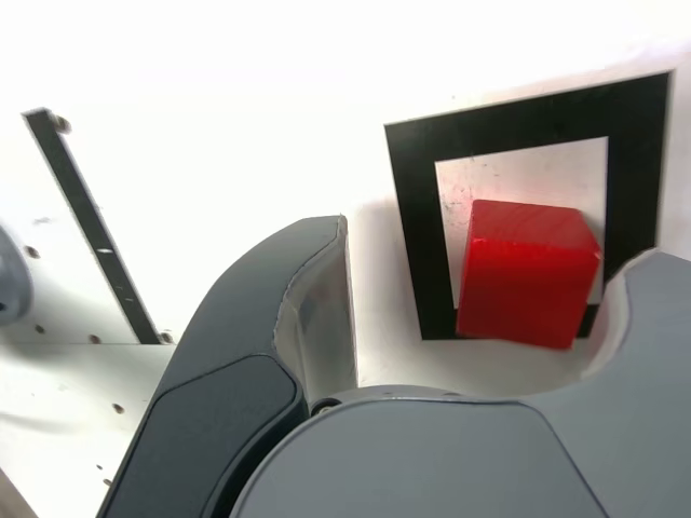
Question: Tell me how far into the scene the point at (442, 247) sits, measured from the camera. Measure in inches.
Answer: About 7.4in

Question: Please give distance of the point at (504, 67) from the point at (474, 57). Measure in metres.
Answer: About 0.011m

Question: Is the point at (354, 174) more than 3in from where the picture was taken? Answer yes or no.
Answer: Yes

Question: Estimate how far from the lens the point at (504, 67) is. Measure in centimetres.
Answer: About 15.0cm

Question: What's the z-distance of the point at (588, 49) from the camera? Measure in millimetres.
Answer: About 140mm

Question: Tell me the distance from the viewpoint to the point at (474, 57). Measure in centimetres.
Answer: About 15.1cm

